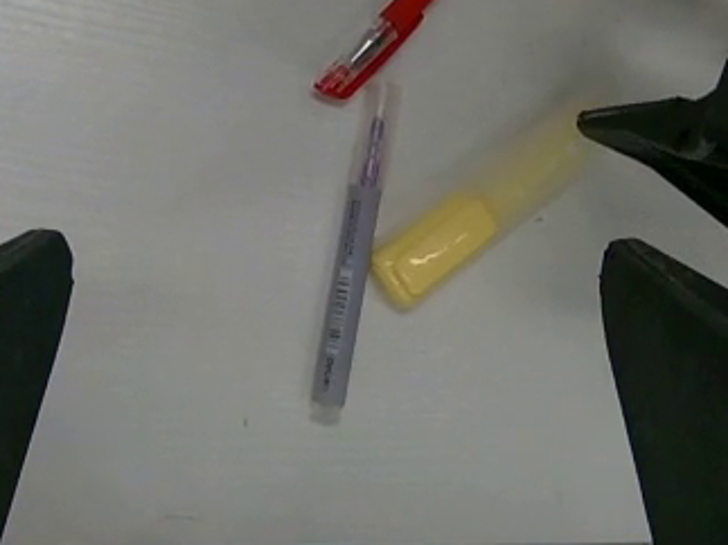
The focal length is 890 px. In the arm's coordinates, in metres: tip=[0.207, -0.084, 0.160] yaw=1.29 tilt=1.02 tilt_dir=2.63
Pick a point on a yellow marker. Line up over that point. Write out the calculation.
Yellow marker: pixel (535, 170)
Spot straight below the gripper: (186, 244)
Gap right in the image ≈ 0.126 m
Gap up in the image ≈ 0.028 m
Image right, in the arm's axes = (cos(yaw), sin(yaw)) = (cos(1.29), sin(1.29)) = (0.277, 0.961)
Image up, in the arm's axes = (-sin(yaw), cos(yaw)) = (-0.961, 0.277)
Move = gap right × image right + gap up × image up = 0.126 × (0.277, 0.961) + 0.028 × (-0.961, 0.277) = (0.008, 0.129) m
Goal = tip + move = (0.207, -0.084) + (0.008, 0.129) = (0.215, 0.045) m
Distance to move = √(0.008² + 0.129²) = 0.129 m
Lined up to begin with (within 0.02 m)? 0.129 ≥ 0.02, so no
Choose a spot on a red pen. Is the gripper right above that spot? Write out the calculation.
Red pen: pixel (400, 19)
Spot straight below the gripper: (186, 244)
Gap right in the image ≈ 0.073 m
Gap up in the image ≈ 0.080 m
Image right, in the arm's axes = (cos(yaw), sin(yaw)) = (cos(1.29), sin(1.29)) = (0.277, 0.961)
Image up, in the arm's axes = (-sin(yaw), cos(yaw)) = (-0.961, 0.277)
Move = gap right × image right + gap up × image up = 0.073 × (0.277, 0.961) + 0.080 × (-0.961, 0.277) = (-0.057, 0.092) m
Goal = tip + move = (0.207, -0.084) + (-0.057, 0.092) = (0.150, 0.008) m
Distance to move = √((-0.057)² + 0.092²) = 0.108 m
Lined up (within 0.02 m)? 0.108 ≥ 0.02, so no
